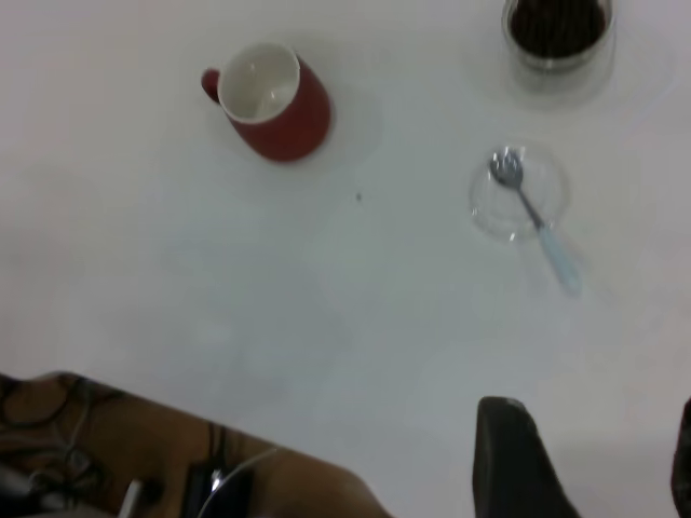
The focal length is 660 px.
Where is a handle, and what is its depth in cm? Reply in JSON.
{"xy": [559, 259], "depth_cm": 56.1}
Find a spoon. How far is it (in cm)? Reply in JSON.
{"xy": [504, 162], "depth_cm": 59.1}
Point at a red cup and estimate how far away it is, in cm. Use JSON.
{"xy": [270, 94], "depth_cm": 62.0}
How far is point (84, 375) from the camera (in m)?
0.655
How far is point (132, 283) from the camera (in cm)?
66.4
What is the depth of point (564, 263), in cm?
56.0
